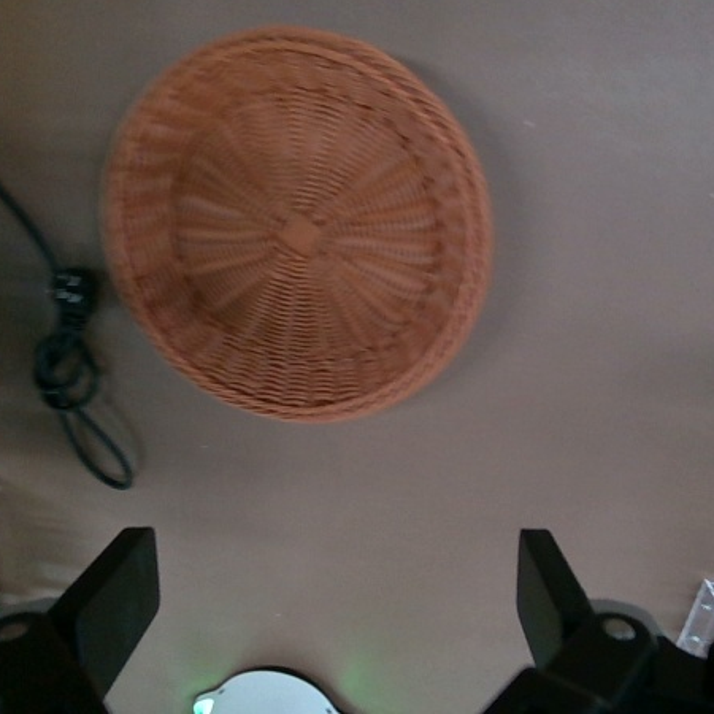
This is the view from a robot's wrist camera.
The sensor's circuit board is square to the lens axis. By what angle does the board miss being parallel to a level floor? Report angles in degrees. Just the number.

24

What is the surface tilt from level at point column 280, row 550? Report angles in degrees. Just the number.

0

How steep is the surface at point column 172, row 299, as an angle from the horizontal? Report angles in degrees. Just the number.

54

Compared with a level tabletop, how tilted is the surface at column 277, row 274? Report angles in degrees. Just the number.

1

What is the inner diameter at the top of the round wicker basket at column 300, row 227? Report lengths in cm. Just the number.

27.4

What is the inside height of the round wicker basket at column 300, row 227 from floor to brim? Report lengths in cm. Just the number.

4.4

